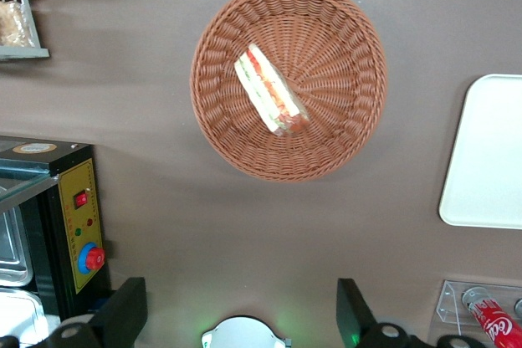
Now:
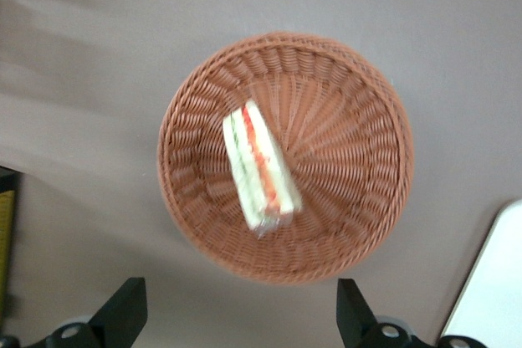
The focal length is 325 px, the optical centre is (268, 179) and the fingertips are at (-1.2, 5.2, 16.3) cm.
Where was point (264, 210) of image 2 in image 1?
[279, 117]
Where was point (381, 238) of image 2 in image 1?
[373, 127]
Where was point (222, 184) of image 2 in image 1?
[244, 116]
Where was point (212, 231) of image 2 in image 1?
[245, 152]
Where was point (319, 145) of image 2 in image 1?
[311, 66]
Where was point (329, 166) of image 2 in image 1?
[323, 82]
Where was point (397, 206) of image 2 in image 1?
[380, 99]
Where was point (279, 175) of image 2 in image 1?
[285, 92]
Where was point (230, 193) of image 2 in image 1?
[252, 122]
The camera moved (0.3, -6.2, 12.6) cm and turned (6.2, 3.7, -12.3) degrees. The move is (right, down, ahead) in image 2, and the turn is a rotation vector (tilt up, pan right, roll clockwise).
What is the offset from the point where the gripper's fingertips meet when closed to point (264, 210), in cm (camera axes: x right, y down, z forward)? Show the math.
Match in image 1: (279, 117)
Lens distortion: small
Corrected for the turn = (279, 117) rotated by (-6.2, -3.7, 12.3) degrees = (267, 154)
Disparity in y = 154 − 210 = -56 px
Pixels from centre = 154 − 179 = -25 px
Depth = (focal length × move down − pixels from centre × move ahead) / disparity = (325 × (-6.2) − (-25) × 12.6) / (-56) = (-2015 − (-315)) / (-56) = -1700 / (-56) = 30.4 cm
Right of the camera = (x − centre x) × depth / focal length = (264 − 268) × 30.4 / 325 = -0.4 cm
Down from the camera = (y − centre y) × depth / focal length = (210 − 179) × 30.4 / 325 = 2.9 cm
Offset = (right, down, depth) − fingertips = (-0.4, 2.9, 30.4) − (-1.2, 5.2, 16.3) = (0.8, -2.3, 14.1) cm
If I closed now, would that point be between the fingertips? no
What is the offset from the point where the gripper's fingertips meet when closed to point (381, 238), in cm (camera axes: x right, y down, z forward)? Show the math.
Match in image 1: (373, 127)
Lens distortion: small
Corrected for the turn = (373, 127) rotated by (-6.2, -3.7, 12.3) degrees = (354, 184)
Disparity in y = 184 − 238 = -54 px
Pixels from centre = 184 − 179 = 5 px
Depth = (focal length × move down − pixels from centre × move ahead) / disparity = (325 × (-6.2) − 5 × 12.6) / (-54) = (-2015 − 63) / (-54) = -2078 / (-54) = 38.5 cm
Right of the camera ≈ 13.5 cm
Down from the camera ≈ 7.1 cm
Offset = (right, down, depth) − fingertips = (13.5, 7.1, 38.5) − (-1.2, 5.2, 16.3) = (14.7, 1.9, 22.2) cm
If I closed now, would that point be between the fingertips? no
